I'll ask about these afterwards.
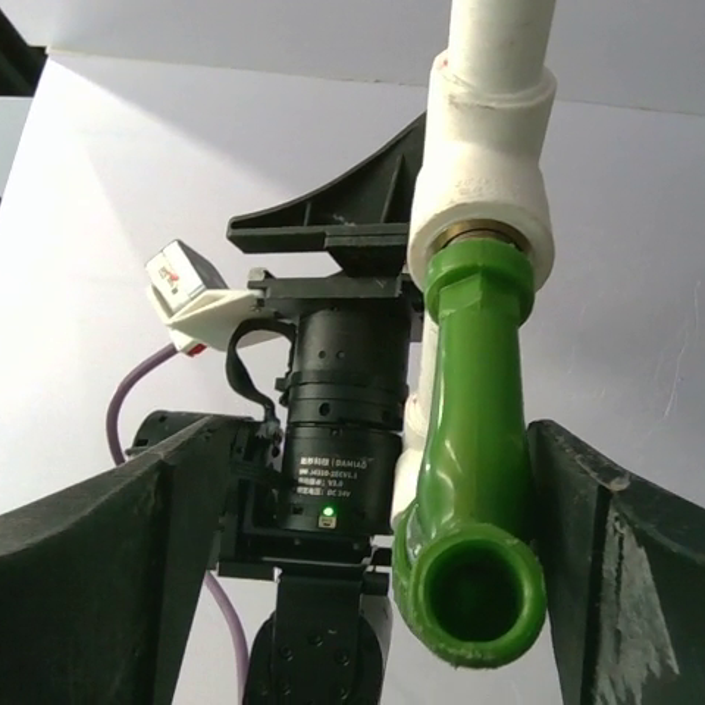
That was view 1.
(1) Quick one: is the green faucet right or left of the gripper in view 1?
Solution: Right
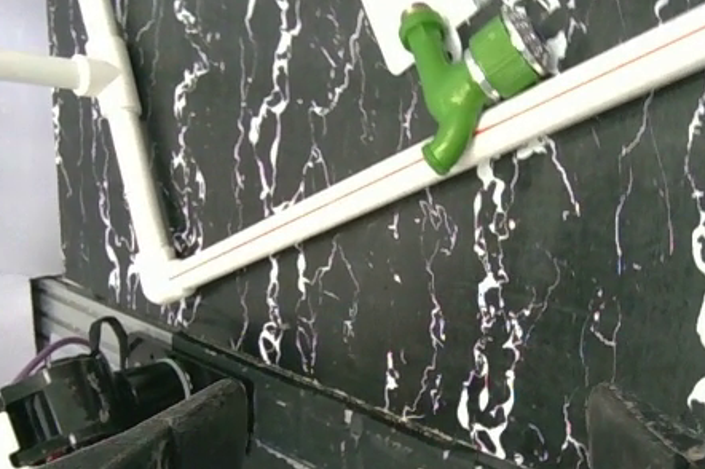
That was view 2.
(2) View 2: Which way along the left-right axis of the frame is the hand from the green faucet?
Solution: Left
